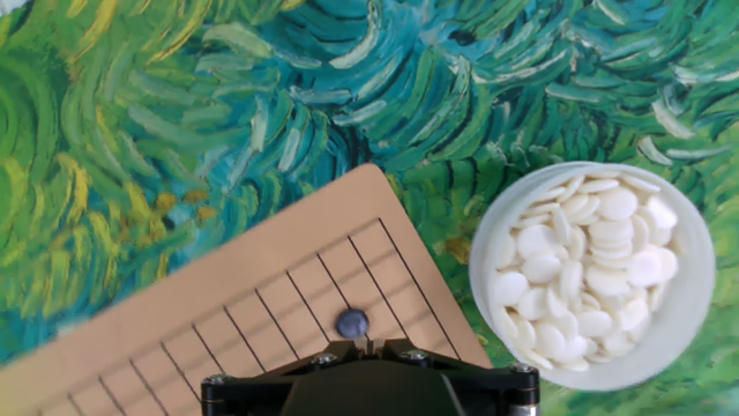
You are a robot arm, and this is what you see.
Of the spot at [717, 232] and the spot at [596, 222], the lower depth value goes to the spot at [596, 222].
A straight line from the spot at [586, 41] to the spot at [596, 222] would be 11.8 centimeters long.
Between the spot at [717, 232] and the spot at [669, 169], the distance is 5.6 centimeters.
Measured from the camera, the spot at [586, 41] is 32.7 centimeters away.
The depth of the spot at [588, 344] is 31.6 centimeters.
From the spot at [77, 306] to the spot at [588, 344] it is 31.4 centimeters.
